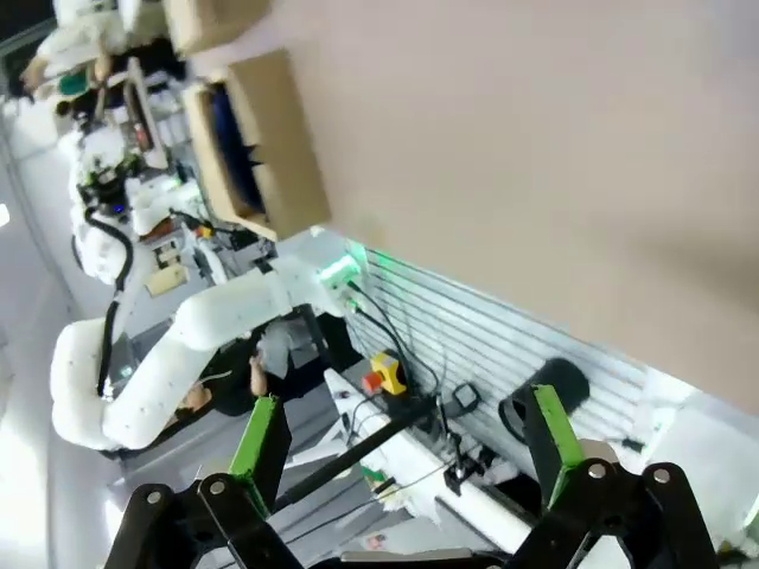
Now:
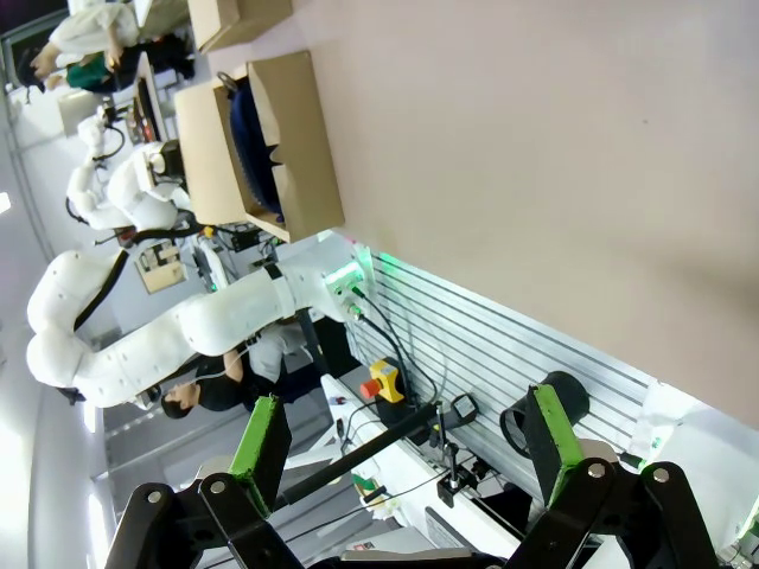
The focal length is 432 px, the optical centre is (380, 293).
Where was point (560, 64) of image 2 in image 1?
[531, 47]
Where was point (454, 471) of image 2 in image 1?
[459, 460]
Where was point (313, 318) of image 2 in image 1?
[316, 313]
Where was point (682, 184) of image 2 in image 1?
[665, 166]
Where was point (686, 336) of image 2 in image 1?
[677, 323]
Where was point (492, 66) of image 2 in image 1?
[463, 54]
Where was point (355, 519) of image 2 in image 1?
[369, 511]
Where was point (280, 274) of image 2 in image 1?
[272, 272]
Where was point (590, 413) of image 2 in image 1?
[590, 397]
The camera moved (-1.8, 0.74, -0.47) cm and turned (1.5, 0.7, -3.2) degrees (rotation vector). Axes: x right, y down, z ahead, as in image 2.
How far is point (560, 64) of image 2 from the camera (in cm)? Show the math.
In image 1: (531, 47)
Lens distortion: too large to triangulate
Estimated depth ≈ 23.9 cm
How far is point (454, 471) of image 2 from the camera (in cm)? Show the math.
In image 1: (459, 460)
Lens distortion: too large to triangulate
Estimated depth ≈ 76.1 cm
